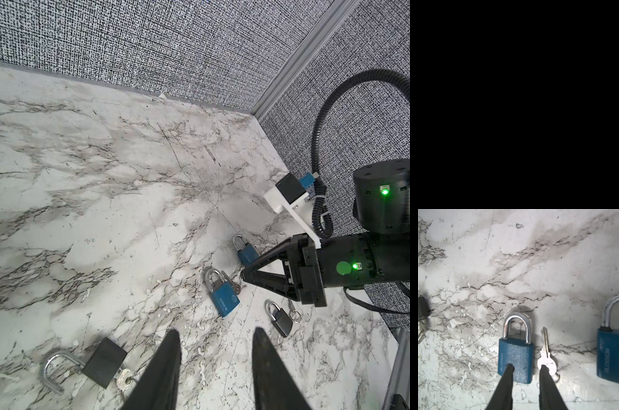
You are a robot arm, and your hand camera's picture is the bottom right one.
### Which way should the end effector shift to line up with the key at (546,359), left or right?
Right

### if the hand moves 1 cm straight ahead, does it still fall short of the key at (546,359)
Yes

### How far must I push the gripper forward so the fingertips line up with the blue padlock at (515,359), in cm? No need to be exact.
About 3 cm

